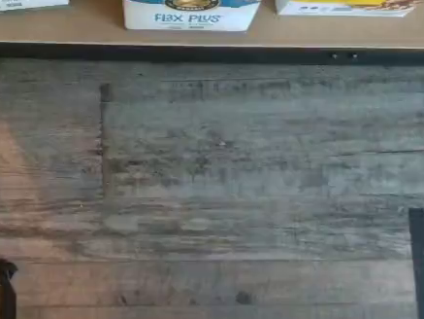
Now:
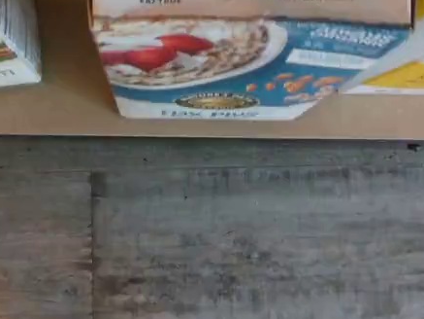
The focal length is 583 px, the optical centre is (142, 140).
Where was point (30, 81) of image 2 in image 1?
[62, 2]
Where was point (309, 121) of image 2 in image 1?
[256, 33]
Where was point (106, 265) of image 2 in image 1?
[112, 152]
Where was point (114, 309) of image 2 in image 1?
[119, 183]
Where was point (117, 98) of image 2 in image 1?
[125, 4]
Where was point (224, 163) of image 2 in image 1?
[200, 77]
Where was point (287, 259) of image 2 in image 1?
[246, 146]
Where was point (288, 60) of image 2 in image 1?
out of view
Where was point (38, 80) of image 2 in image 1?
[67, 2]
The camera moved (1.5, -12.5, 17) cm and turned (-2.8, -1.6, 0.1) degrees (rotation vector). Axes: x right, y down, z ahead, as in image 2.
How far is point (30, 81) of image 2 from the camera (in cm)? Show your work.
Same point in image 1: (62, 2)
Lens distortion: small
With the camera's turn undone = (62, 2) rotated by (2.8, 1.6, -0.1) degrees = (77, -28)
Parallax in y = -28 - 81 = -109 px
Pixels from centre = -28 - 140 = -168 px
Depth = (focal length * move down - pixels from centre * move ahead) / parallax = (583 * (-12.5) - (-168) * 17) / (-109) = (-7287.5 - (-2856)) / (-109) = -4431.5 / (-109) = 40.7 cm
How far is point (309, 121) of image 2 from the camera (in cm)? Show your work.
Same point in image 1: (256, 33)
Lens distortion: small
With the camera's turn undone = (256, 33) rotated by (2.8, 1.6, -0.1) degrees = (274, 2)
Parallax in y = 2 - 121 = -119 px
Pixels from centre = 2 - 140 = -138 px
Depth = (focal length * move down - pixels from centre * move ahead) / parallax = (583 * (-12.5) - (-138) * 17) / (-119) = (-7287.5 - (-2346)) / (-119) = -4941.5 / (-119) = 41.5 cm
